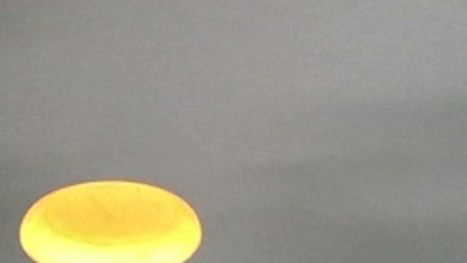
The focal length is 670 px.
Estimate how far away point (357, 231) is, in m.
0.295
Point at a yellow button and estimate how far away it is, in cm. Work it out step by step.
Pixel: (98, 232)
Edges: (21, 231), (200, 231)
Size in pixels = 200 - 21 = 179 px
Physical size: about 3.8 cm
Distance = focal length * physical size / size in pixels = 670 * 3.8 / 179 = 14.2 cm
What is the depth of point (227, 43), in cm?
27.7
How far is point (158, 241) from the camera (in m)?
0.135
